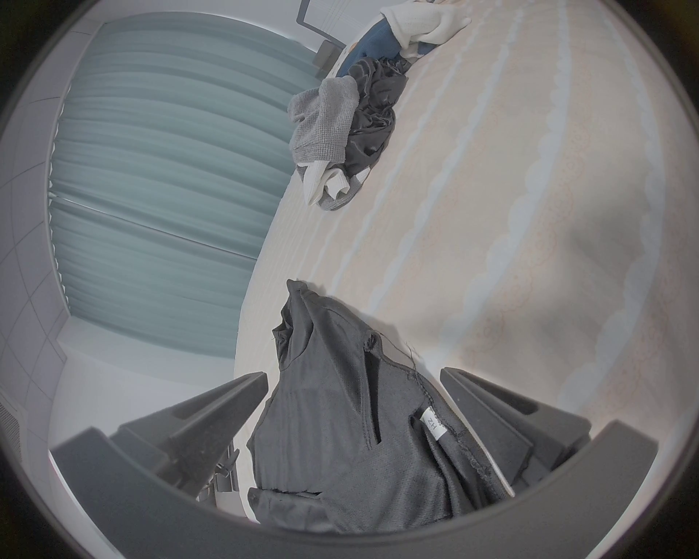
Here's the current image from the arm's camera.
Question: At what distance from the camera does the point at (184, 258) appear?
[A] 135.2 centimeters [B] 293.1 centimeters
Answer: [A] 135.2 centimeters

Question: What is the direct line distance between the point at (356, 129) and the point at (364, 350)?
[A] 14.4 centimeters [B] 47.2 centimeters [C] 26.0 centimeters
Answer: [C] 26.0 centimeters

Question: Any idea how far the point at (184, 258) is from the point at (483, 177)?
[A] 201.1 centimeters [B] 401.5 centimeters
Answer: [A] 201.1 centimeters

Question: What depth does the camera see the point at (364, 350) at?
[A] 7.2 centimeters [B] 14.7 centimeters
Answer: [B] 14.7 centimeters

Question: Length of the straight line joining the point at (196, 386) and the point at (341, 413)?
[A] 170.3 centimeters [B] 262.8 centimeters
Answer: [B] 262.8 centimeters

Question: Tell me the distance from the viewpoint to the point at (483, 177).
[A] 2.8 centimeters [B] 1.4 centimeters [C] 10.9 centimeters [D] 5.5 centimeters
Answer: [C] 10.9 centimeters

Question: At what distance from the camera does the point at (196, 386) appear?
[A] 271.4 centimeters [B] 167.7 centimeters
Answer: [B] 167.7 centimeters

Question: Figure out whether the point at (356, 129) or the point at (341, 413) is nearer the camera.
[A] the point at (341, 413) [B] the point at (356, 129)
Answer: [A] the point at (341, 413)

